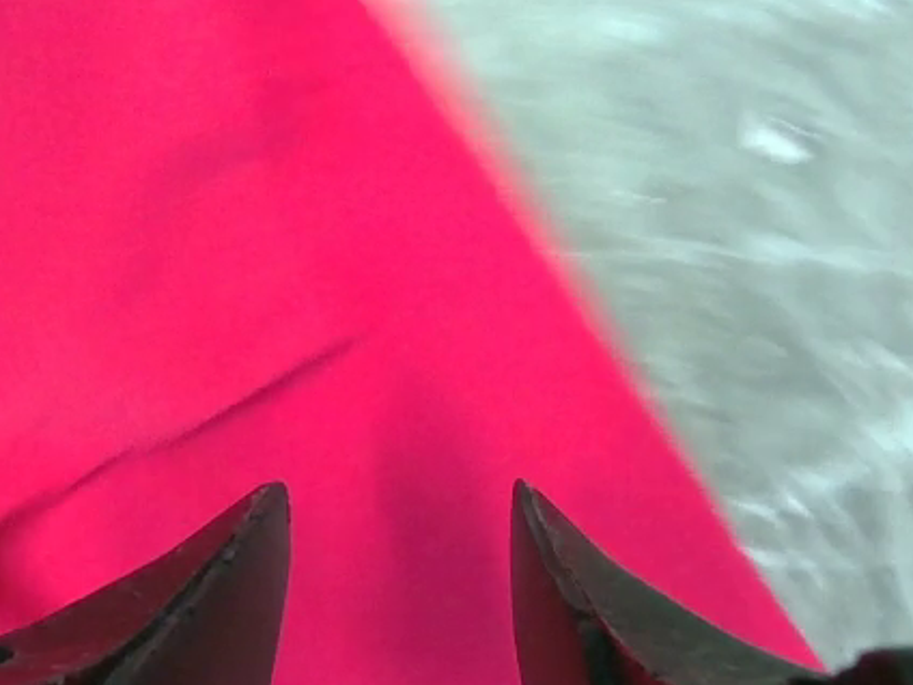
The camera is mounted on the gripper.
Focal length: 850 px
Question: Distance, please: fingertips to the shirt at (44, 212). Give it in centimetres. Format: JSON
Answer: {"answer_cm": 10.3}

